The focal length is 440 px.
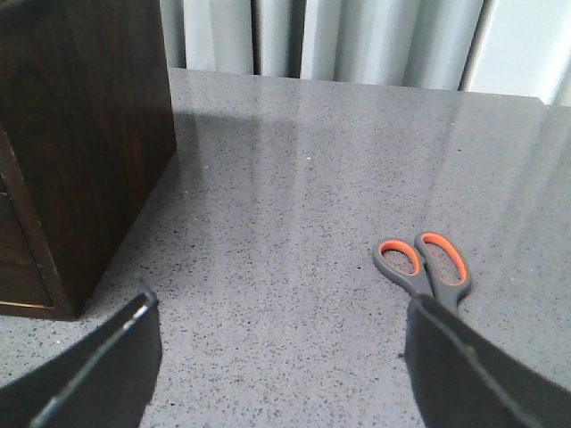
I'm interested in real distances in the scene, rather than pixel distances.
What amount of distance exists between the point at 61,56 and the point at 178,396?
0.221 m

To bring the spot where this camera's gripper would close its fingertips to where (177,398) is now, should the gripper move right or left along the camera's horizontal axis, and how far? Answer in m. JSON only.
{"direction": "left", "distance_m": 0.072}

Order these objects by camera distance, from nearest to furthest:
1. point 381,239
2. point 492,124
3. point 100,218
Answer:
point 100,218
point 381,239
point 492,124

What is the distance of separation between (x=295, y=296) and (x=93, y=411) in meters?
0.278

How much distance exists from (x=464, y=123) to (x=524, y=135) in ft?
0.250

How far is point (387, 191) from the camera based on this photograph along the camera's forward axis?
0.472 meters

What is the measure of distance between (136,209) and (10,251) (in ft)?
0.458

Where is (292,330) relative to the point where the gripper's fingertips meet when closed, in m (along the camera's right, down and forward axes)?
(0.002, 0.061, 0.206)

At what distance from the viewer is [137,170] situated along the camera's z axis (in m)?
0.402

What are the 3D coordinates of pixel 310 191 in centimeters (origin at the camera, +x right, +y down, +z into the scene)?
(2.3, -1.4, 46.6)

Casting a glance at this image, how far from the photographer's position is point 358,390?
0.289 m

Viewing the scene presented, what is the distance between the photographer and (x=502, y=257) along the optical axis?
397 millimetres

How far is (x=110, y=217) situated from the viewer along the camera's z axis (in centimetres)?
35.5

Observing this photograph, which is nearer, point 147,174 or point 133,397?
point 133,397

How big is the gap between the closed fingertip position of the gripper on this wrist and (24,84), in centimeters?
20.6

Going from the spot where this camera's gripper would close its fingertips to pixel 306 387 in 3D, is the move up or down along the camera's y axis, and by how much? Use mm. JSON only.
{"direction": "down", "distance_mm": 88}

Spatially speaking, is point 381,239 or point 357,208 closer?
point 381,239

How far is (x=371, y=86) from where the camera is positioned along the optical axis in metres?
0.699

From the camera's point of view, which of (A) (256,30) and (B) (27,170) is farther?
(A) (256,30)

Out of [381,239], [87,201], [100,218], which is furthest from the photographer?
[381,239]

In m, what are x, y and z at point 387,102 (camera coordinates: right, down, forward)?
(0.147, -0.152, 0.653)

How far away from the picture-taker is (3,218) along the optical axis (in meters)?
0.260

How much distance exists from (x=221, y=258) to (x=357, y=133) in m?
0.282

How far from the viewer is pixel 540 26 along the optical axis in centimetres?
62.1

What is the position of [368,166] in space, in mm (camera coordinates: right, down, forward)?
(92, -45, 510)

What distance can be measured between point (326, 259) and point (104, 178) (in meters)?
0.193

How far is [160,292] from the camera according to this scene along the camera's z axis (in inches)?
13.60
